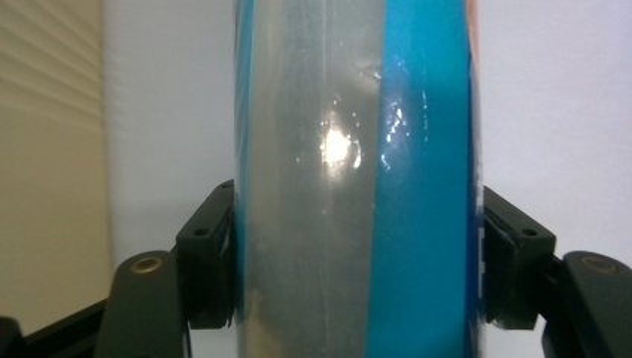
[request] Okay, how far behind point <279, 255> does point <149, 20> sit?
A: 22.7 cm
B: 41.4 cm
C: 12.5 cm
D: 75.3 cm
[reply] C
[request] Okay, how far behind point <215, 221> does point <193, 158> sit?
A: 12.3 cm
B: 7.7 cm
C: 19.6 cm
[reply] A
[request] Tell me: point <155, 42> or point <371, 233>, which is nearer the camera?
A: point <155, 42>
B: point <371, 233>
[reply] B
